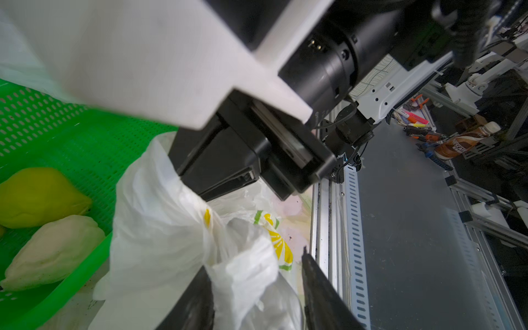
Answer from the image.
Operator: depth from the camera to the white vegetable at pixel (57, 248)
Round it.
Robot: about 8 in
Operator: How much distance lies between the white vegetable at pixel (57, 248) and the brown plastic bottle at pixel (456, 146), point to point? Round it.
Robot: about 41 in
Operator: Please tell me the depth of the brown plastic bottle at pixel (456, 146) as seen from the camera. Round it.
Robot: about 26 in
